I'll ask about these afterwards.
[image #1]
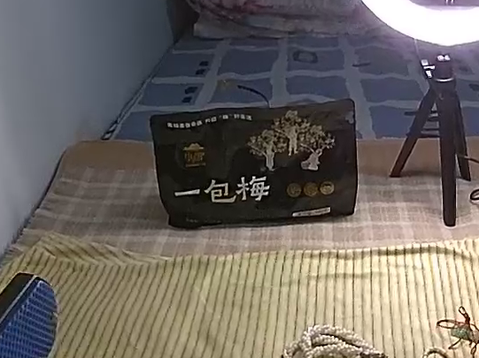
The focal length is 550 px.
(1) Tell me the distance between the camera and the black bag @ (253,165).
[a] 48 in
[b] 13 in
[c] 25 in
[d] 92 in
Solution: c
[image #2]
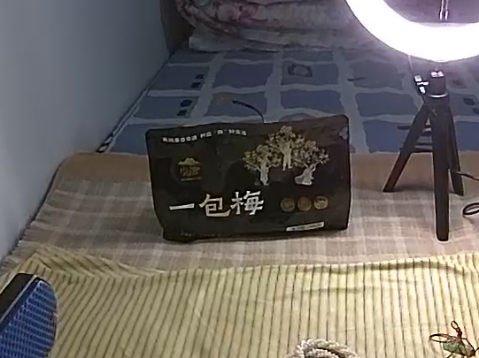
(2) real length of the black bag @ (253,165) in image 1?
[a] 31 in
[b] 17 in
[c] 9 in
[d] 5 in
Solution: c
